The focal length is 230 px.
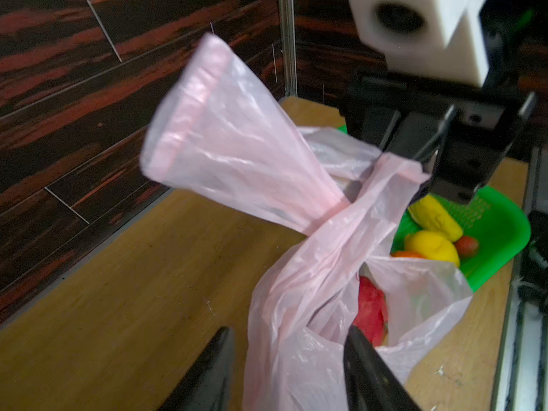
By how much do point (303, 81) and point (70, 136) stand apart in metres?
0.687

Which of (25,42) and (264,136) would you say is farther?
(25,42)

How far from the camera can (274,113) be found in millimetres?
92

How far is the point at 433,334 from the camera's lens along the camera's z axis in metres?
0.161

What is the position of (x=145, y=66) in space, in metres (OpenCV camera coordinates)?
(-0.256, -0.260, 0.483)

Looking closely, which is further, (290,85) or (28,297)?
(290,85)

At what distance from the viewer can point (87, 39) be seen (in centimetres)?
40.3

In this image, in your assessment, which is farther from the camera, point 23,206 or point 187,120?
point 23,206

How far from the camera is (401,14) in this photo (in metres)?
0.082

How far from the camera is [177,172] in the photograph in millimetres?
91

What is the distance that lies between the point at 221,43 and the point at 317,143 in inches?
2.18

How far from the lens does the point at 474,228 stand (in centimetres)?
39.6

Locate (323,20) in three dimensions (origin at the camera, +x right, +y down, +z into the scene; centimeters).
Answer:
(14.5, -49.8, 66.3)

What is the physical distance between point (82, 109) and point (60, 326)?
368mm

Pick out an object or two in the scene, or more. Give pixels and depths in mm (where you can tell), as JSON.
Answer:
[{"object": "single loose twist", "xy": [324, 220], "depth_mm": 112}, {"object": "red fruit", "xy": [370, 312]}]

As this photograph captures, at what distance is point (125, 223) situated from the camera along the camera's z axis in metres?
0.585

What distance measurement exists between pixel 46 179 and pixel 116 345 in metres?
0.300

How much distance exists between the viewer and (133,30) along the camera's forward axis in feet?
1.454
